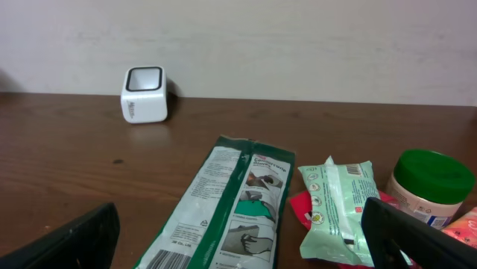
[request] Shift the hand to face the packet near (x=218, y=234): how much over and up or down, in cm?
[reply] left: 2 / down: 14
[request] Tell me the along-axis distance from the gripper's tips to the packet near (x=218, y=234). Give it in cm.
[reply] 12
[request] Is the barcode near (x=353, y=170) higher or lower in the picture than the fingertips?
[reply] higher
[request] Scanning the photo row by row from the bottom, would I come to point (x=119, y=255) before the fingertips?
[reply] yes
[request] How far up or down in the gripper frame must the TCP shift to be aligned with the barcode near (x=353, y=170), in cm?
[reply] down: 7
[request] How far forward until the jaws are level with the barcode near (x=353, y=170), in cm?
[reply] 15
